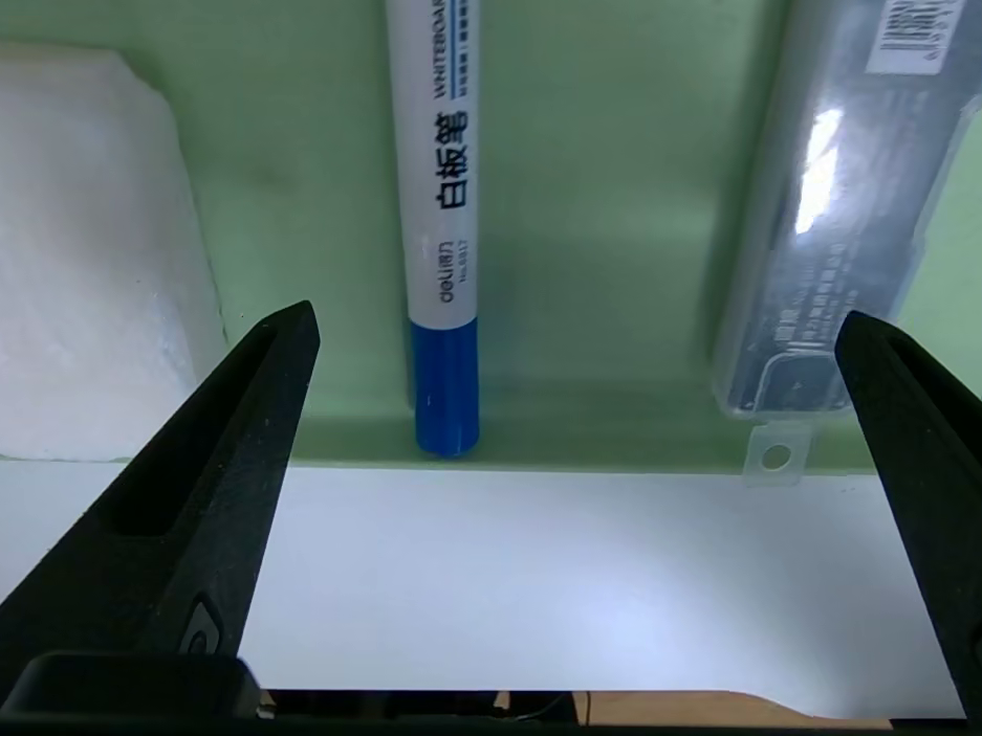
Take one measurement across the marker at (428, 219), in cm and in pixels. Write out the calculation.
Physical size ≈ 1.5 cm
Opposite edges: (400, 219), (476, 219)
Size in the image = 476 − 400 = 76 px
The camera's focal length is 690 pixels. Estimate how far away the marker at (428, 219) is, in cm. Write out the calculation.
Distance = focal length × physical size ÷ size in the image = 690 × 1.5 ÷ 76 = 13.6 cm
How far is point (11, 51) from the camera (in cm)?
11.7
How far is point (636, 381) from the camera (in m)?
0.178
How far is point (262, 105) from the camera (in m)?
0.136
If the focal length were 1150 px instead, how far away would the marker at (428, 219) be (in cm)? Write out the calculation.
Distance = focal length × physical size ÷ size in the image = 1150 × 1.5 ÷ 76 = 22.7 cm
